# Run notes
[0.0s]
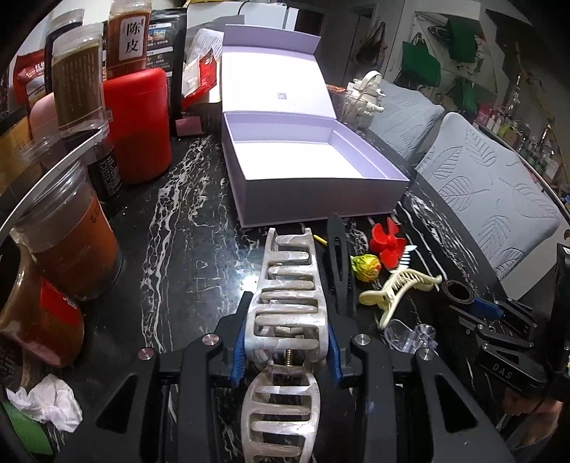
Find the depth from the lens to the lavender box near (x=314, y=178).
roughly 20.7 centimetres

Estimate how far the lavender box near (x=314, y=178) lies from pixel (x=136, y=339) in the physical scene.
roughly 21.4 centimetres

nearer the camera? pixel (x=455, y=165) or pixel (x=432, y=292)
pixel (x=432, y=292)

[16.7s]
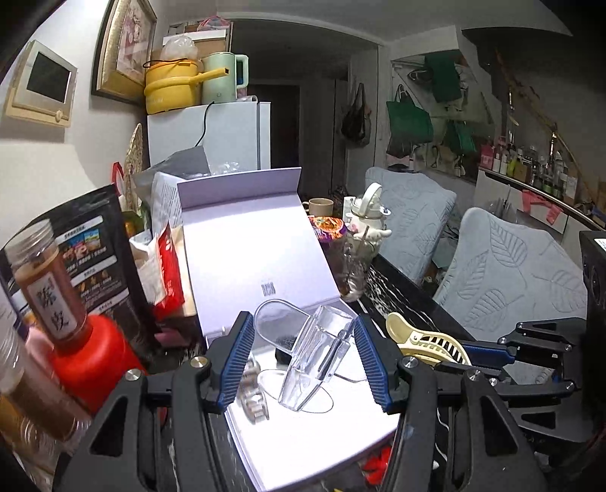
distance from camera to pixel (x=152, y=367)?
roughly 28.5 centimetres

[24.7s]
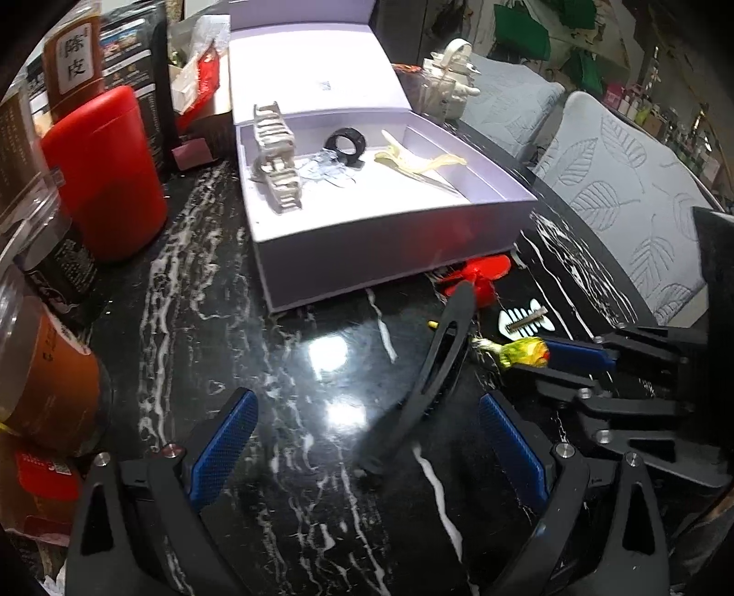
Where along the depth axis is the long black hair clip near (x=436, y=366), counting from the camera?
roughly 14.4 centimetres

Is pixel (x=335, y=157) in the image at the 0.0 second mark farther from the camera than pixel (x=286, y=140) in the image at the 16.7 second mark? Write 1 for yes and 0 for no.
0

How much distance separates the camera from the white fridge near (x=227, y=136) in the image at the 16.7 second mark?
roughly 79.8 centimetres

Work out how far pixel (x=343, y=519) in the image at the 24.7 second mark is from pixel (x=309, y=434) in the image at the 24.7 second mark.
roughly 4.9 centimetres

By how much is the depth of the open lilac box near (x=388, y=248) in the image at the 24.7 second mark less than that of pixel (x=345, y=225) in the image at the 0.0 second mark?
8.6 centimetres

